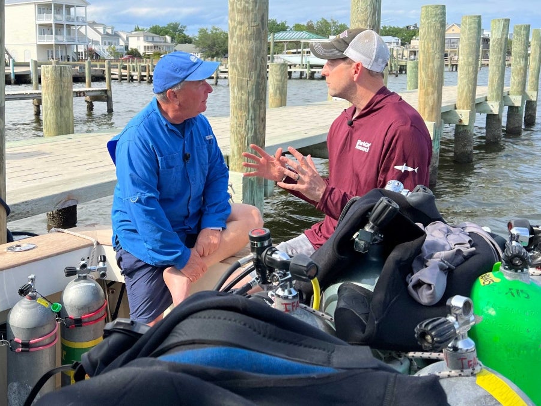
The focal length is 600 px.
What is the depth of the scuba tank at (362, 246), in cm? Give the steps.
Edge pixels: (399, 206), (325, 317)
Physical size: about 41.7 cm
Apparent size = sqrt((399 - 325)^2 + (317 - 206)^2) = 133 px
Distance = focal length * physical size / apparent size = 600 * 41.7 / 133 = 188.1 cm
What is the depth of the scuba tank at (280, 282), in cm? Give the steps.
Edge pixels: (251, 231), (333, 335)
Physical size: about 35.5 cm
Apparent size = sqrt((333 - 251)^2 + (335 - 231)^2) = 132 px
Distance = focal length * physical size / apparent size = 600 * 35.5 / 132 = 161.4 cm
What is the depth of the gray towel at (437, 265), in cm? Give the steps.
Edge pixels: (452, 226), (426, 305)
Physical size: about 25.0 cm
Apparent size = sqrt((452 - 426)^2 + (305 - 226)^2) = 83 px
Distance = focal length * physical size / apparent size = 600 * 25.0 / 83 = 180.7 cm
